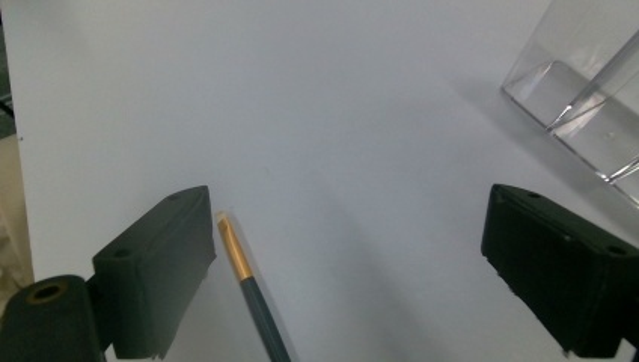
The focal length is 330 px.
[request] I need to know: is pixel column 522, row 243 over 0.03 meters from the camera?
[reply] Yes
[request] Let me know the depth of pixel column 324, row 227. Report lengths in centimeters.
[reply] Depth: 17.6 centimeters.
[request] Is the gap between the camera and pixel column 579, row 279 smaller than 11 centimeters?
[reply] Yes
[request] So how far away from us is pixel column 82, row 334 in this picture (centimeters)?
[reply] About 4.7 centimeters.
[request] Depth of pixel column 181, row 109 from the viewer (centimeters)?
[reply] Roughly 22.1 centimeters.
